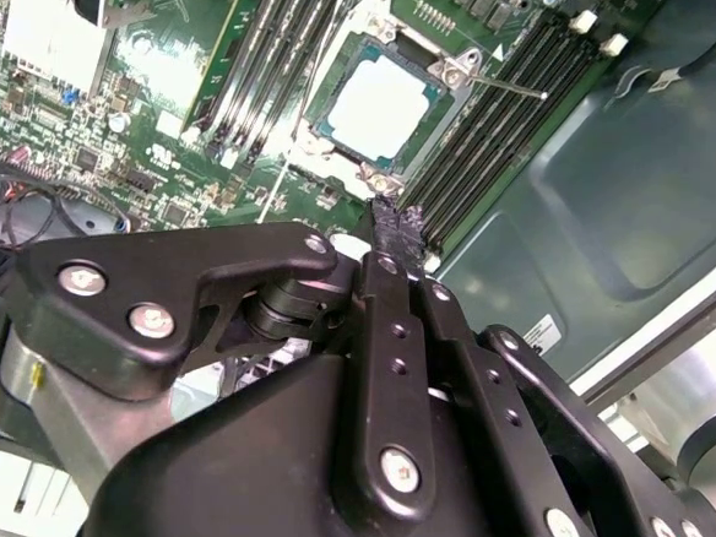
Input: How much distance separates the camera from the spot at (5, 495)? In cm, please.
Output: 54.7
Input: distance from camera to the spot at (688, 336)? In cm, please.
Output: 15.6
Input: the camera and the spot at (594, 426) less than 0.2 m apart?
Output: yep
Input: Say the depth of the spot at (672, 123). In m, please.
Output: 0.203
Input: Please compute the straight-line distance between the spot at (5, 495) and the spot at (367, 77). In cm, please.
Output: 62.5
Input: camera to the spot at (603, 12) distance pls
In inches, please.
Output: 9.3
